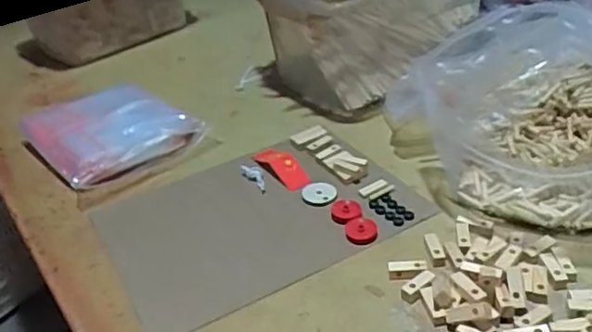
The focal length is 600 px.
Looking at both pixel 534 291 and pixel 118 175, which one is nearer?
pixel 534 291

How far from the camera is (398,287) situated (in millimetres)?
471

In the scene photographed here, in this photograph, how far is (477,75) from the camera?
0.626m

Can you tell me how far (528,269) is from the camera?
470 millimetres

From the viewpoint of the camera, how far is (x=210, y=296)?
54.4 cm

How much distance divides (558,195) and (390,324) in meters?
0.201

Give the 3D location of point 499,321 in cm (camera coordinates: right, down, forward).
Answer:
(14.8, 11.3, 43.5)

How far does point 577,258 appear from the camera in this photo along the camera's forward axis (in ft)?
1.593

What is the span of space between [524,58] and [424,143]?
14.2 cm

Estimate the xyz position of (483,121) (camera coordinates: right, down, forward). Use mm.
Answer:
(198, -47, 634)

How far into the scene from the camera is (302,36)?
660 millimetres

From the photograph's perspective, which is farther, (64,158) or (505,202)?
(64,158)

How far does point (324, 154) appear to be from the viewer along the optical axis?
63.2 cm

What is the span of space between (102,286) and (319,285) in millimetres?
180

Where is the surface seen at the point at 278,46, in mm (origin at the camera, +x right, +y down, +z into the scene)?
(-20, -141, 711)

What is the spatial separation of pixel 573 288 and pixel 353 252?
17.4 centimetres

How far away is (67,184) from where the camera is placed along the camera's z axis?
627 mm

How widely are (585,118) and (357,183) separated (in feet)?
0.847

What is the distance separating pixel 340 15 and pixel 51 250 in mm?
362

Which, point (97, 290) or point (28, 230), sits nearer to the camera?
point (97, 290)

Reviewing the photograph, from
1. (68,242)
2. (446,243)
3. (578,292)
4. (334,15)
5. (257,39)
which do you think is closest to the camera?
(578,292)

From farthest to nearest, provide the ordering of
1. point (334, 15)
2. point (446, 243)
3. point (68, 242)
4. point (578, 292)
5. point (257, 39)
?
point (257, 39)
point (334, 15)
point (68, 242)
point (446, 243)
point (578, 292)

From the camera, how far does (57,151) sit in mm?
649
